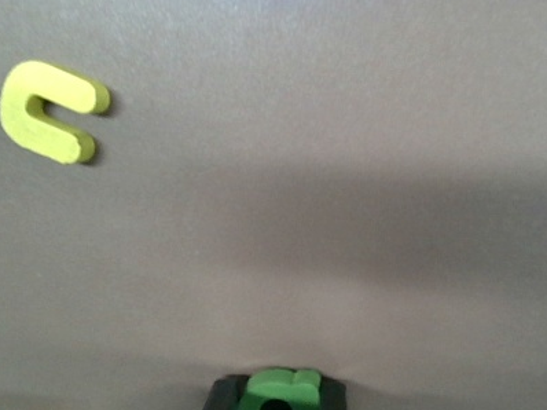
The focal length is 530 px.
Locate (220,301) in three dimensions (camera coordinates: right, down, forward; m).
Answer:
(-0.015, 0.028, 0.156)

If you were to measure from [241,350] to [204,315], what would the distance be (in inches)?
0.59

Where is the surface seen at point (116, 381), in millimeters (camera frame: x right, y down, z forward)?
(-48, 54, 166)

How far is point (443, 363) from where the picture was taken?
0.492 ft

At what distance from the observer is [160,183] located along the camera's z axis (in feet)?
0.50

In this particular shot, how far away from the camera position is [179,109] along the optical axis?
0.15m

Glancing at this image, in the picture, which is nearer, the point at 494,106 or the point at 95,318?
the point at 494,106

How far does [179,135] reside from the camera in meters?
0.15

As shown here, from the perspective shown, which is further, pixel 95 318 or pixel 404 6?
pixel 95 318

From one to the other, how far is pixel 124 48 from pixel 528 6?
105 millimetres

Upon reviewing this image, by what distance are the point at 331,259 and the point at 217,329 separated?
40 mm

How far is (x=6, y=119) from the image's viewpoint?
14.5cm

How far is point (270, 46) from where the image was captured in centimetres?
14.1

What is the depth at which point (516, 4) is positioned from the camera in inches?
5.12

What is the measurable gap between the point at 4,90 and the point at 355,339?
116 mm

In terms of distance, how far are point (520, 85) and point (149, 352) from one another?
5.09 inches

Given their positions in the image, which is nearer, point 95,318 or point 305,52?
point 305,52

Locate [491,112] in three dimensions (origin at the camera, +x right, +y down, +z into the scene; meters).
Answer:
(0.057, -0.024, 0.136)

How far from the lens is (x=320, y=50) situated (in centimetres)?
13.9

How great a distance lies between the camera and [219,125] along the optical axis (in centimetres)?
14.7
